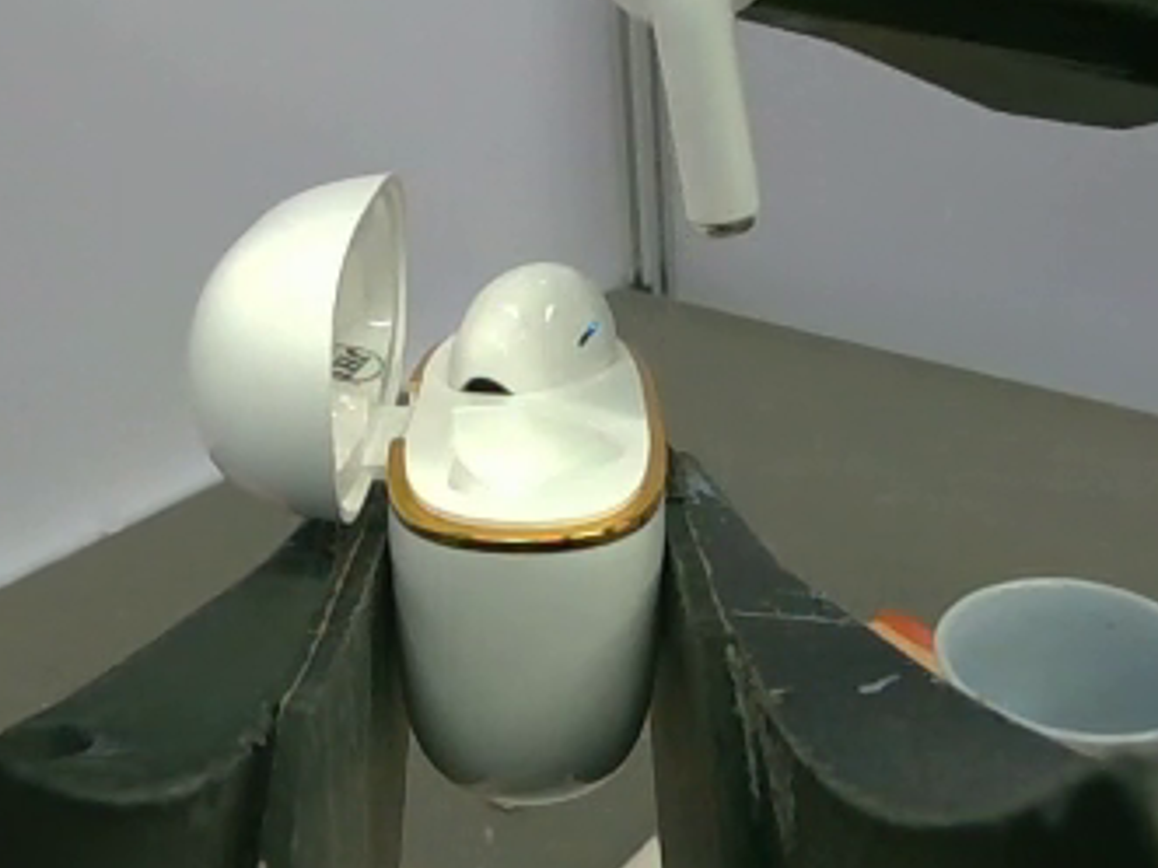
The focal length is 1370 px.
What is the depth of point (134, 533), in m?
0.75
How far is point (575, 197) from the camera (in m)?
1.04
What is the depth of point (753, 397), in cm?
84.7
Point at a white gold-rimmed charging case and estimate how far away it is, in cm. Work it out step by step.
Pixel: (523, 498)
Edge pixels: (279, 208), (645, 712)
Apparent size = sqrt((645 - 279)^2 + (712 - 208)^2) = 623 px
Real size ≈ 5.2 cm
Distance from the camera = focal length * real size / apparent size = 1370 * 5.2 / 623 = 11.4 cm
